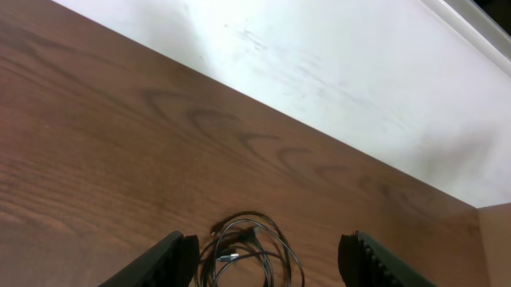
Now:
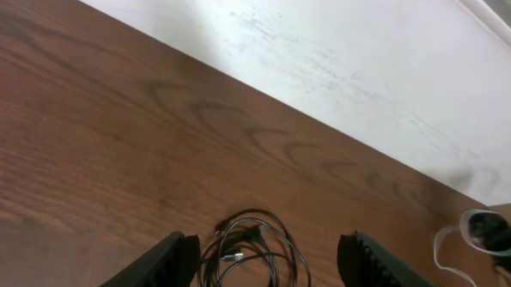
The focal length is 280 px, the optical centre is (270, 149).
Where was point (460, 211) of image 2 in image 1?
[451, 213]
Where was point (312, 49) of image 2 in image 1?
[301, 58]
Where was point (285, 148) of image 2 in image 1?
[278, 153]
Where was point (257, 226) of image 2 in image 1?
[252, 228]
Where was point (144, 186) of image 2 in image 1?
[142, 190]
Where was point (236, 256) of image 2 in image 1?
[232, 256]
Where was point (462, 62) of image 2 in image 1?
[442, 68]
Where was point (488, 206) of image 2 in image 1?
[477, 208]
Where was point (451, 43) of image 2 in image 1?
[430, 51]
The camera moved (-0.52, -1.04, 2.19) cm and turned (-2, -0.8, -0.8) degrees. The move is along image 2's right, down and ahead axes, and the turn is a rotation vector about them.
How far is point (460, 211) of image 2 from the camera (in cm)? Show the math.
Same point in image 1: (451, 213)
Lens distortion: small
Without the rotation = (451, 213) rotated by (2, 0.8, 0.8) degrees = (454, 206)
Parallax in x = 454 - 460 = -6 px, too small to triangulate
Depth: about 84.7 cm
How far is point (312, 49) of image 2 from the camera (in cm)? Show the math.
Same point in image 1: (301, 58)
Lens distortion: small
Without the rotation = (301, 58) rotated by (2, 0.8, 0.8) degrees = (307, 47)
Parallax in x = 307 - 312 = -5 px, too small to triangulate
Depth: about 47.6 cm
